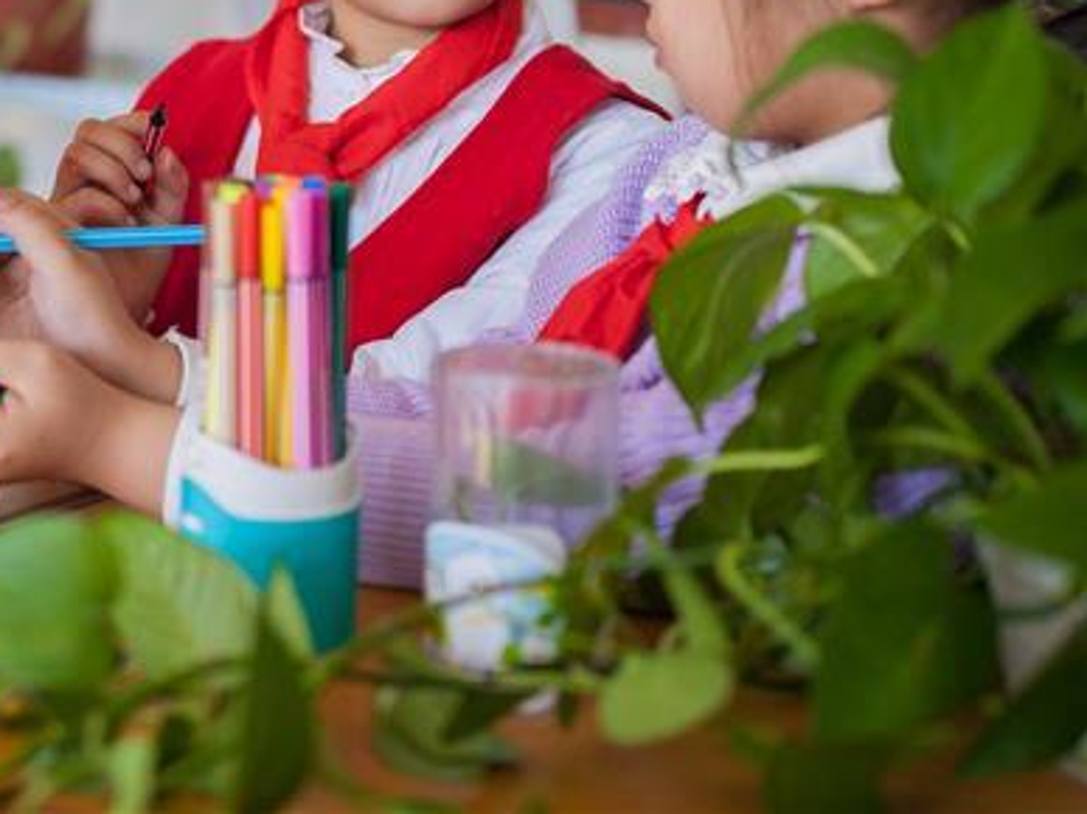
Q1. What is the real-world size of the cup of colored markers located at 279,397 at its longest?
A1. That's around 0.16m.

